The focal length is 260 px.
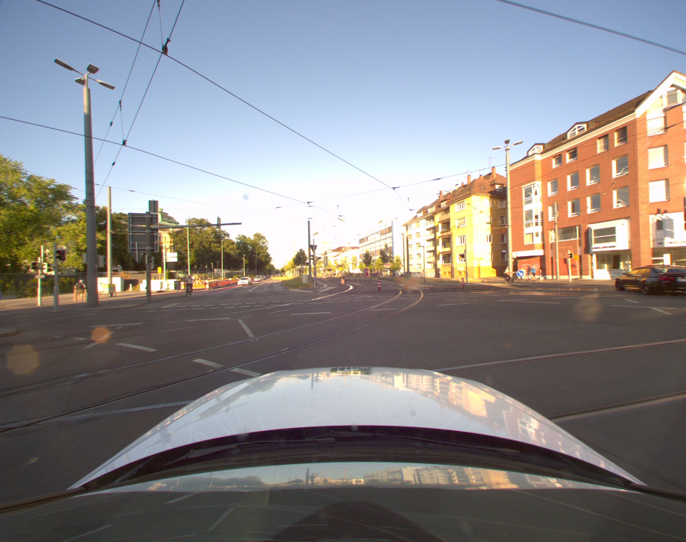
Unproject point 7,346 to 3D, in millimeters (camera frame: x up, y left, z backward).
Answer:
(-1877, 8466, -6388)

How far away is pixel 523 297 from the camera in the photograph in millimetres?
11922

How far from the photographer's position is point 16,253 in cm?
4119

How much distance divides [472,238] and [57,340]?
4961 centimetres

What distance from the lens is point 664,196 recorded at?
25083 mm

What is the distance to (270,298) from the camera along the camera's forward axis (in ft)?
54.4

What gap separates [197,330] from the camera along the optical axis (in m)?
7.39

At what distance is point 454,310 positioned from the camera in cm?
928

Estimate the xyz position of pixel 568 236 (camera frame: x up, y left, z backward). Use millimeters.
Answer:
(4108, -27764, -32304)

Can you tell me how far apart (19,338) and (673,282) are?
2459 cm

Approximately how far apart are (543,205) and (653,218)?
35.5ft

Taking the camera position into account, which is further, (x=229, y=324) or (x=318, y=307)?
(x=318, y=307)

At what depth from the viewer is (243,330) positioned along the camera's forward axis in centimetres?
707

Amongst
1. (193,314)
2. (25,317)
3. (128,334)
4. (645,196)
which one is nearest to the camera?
(128,334)

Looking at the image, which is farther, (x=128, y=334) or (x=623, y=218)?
(x=623, y=218)

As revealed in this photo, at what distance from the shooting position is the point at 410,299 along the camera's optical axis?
1353cm

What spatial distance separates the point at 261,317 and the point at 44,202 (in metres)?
58.7

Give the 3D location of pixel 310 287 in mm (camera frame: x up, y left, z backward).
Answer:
(-1862, 3955, -27530)

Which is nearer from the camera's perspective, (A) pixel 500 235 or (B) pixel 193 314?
(B) pixel 193 314

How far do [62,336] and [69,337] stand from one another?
0.19 metres

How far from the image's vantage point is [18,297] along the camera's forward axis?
1069 inches

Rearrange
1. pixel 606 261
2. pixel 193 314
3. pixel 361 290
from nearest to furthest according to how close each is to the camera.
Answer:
pixel 193 314
pixel 361 290
pixel 606 261

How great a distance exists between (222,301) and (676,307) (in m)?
20.4
